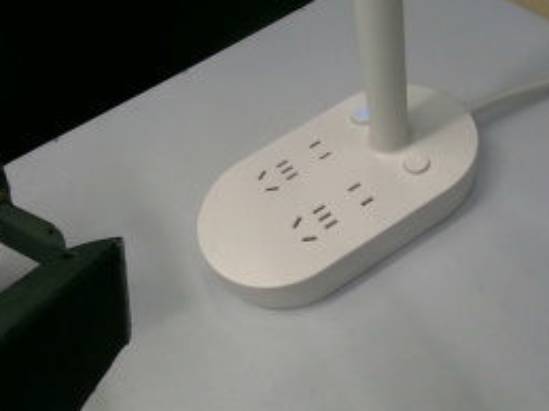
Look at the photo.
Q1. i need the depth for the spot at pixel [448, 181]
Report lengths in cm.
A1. Approx. 25.1 centimeters.

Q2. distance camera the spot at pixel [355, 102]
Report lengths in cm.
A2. Approx. 30.5 centimeters.

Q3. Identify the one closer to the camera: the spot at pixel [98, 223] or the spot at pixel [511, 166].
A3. The spot at pixel [511, 166].

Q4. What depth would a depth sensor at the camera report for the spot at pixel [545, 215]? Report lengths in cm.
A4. Approx. 25.4 centimeters.

